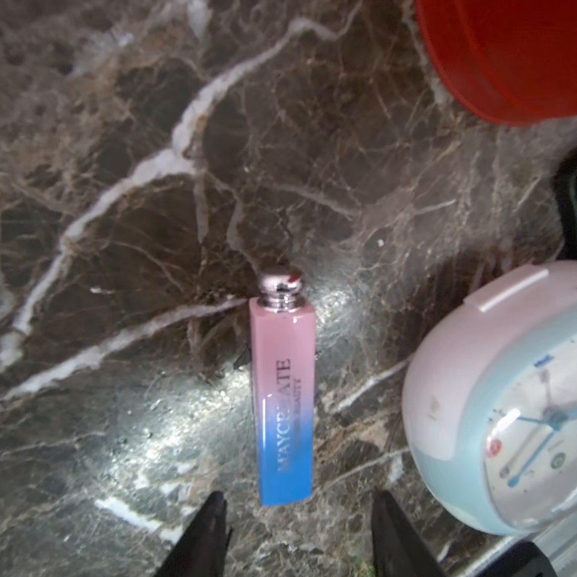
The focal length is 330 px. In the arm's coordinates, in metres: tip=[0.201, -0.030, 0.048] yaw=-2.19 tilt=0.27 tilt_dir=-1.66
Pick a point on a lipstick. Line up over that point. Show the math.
Lipstick: at (282, 401)
Going straight down, the gripper lands at: (286, 431)
Offset right in the image ≈ -0.002 m
Offset up in the image ≈ 0.011 m
Image right, in the arm's axes = (cos(yaw), sin(yaw)) = (cos(-2.19), sin(-2.19)) = (-0.580, -0.814)
Image up, in the arm's axes = (-sin(yaw), cos(yaw)) = (0.814, -0.580)
Move = offset right · image right + offset up · image up = -0.002 · (-0.580, -0.814) + 0.011 · (0.814, -0.580) = (0.010, -0.005) m
New position = tip + move = (0.201, -0.030) + (0.010, -0.005) = (0.211, -0.035) m
Distance to move = √(0.010² + (-0.005)²) = 0.011 m
Already lined up (within 0.02 m)? 0.011 < 0.02, so yes
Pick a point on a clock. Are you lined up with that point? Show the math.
Clock: at (537, 396)
Going straight down, the gripper lands at: (286, 431)
Offset right in the image ≈ 0.095 m
Offset up in the image ≈ 0.004 m
Image right, in the arm's axes = (cos(yaw), sin(yaw)) = (cos(-2.19), sin(-2.19)) = (-0.580, -0.814)
Image up, in the arm's axes = (-sin(yaw), cos(yaw)) = (0.814, -0.580)
Move = offset right · image right + offset up · image up = 0.095 · (-0.580, -0.814) + 0.004 · (0.814, -0.580) = (-0.052, -0.080) m
New position = tip + move = (0.201, -0.030) + (-0.052, -0.080) = (0.149, -0.110) m
Distance to move = √((-0.052)² + (-0.080)²) = 0.095 m
Lined up (within 0.02 m)? 0.095 ≥ 0.02, so no
